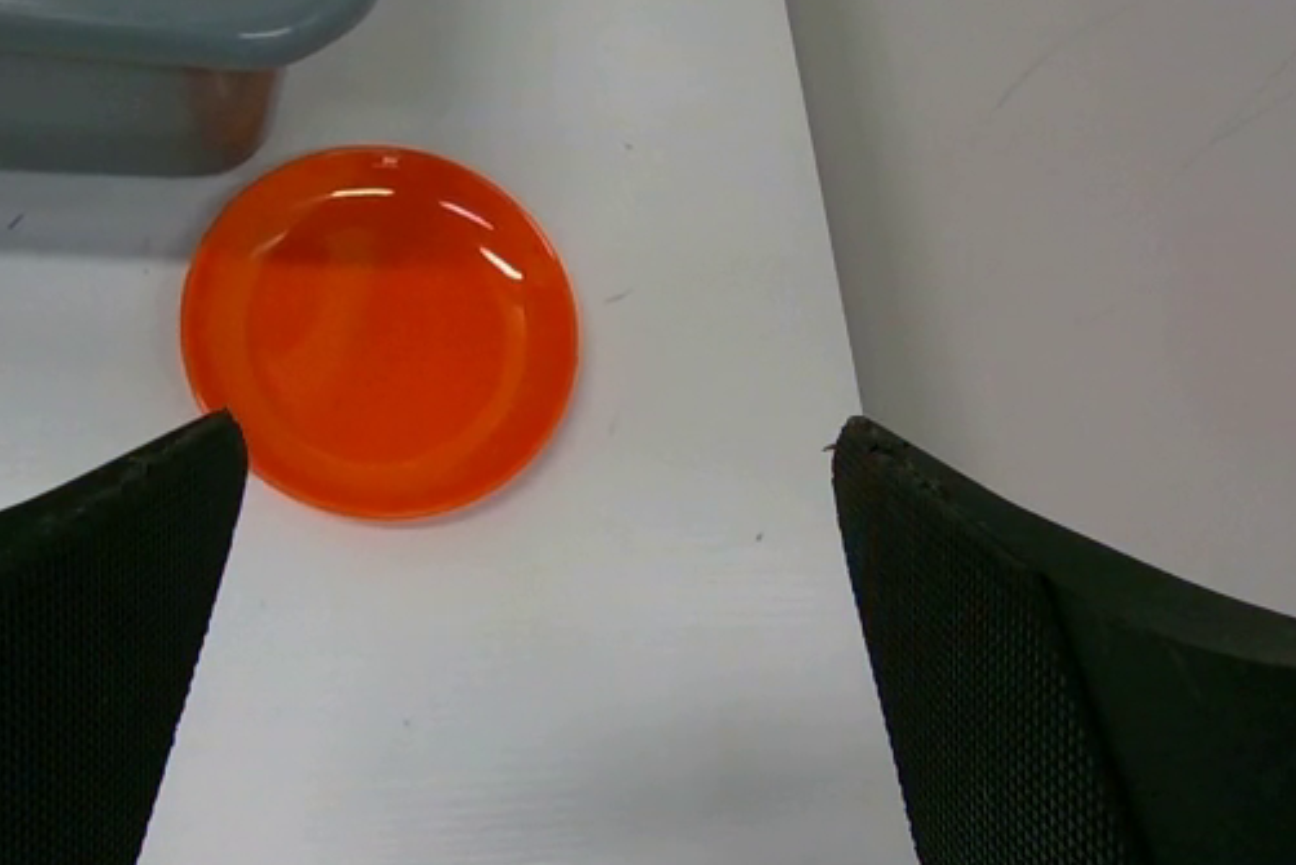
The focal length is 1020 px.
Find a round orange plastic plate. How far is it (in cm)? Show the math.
Pixel: (380, 331)
Edge pixels: (182, 334), (579, 334)
Apparent size = 579 - 182 = 397 px
Physical size: about 15.3 cm
Distance from the camera = focal length * physical size / apparent size = 1020 * 15.3 / 397 = 39.3 cm
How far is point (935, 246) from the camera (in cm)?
45.7
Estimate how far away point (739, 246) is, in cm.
46.4
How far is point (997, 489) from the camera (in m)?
0.41
